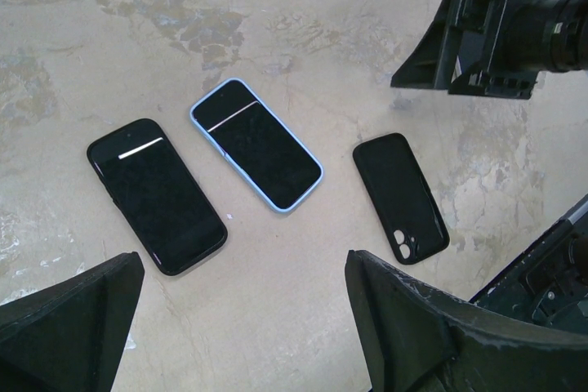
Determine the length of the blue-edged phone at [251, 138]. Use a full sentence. The actual length of the blue-edged phone at [251, 138] is close to 5.9in.
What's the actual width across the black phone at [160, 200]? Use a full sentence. The estimated width of the black phone at [160, 200] is 2.9in.
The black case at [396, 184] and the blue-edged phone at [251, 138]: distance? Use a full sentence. The segment joining the black case at [396, 184] and the blue-edged phone at [251, 138] has a length of 7.2in.
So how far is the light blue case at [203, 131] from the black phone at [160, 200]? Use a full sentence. distance from the light blue case at [203, 131] to the black phone at [160, 200] is roughly 3.4in
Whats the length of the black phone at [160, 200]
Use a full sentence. From one end to the other, the black phone at [160, 200] is roughly 5.9in.
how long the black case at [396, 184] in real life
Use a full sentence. From one end to the other, the black case at [396, 184] is roughly 6.0in.
